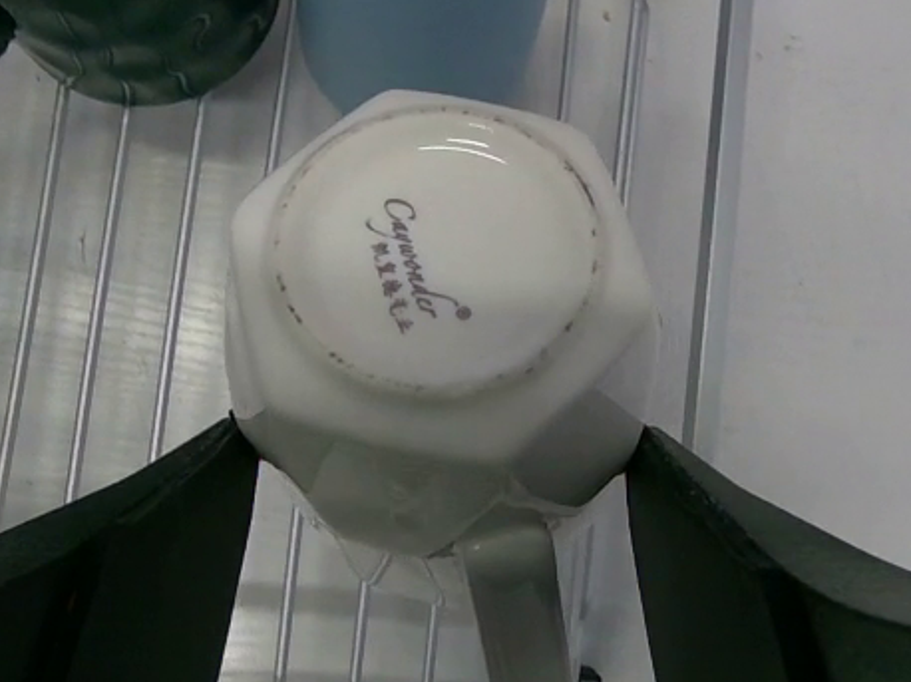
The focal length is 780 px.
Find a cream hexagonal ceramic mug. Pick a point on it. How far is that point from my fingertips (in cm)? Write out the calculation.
Where the fingertips would meet: pixel (443, 439), depth ≈ 14.9 cm
Cream hexagonal ceramic mug: pixel (440, 307), depth ≈ 10.7 cm
Ahead = object depth - fingertip depth = 10.7 - 14.9 = -4.2 cm
Right of the fingertips ≈ 0.1 cm
Down from the fingertips ≈ -2.3 cm
Straight-line distance = √(ahead² + right² + down²) = √((-4.2)² + 0.1² + (-2.3)²) = 4.8 cm
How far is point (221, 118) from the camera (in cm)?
29.8
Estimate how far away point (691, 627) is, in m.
0.107
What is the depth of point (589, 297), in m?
0.108
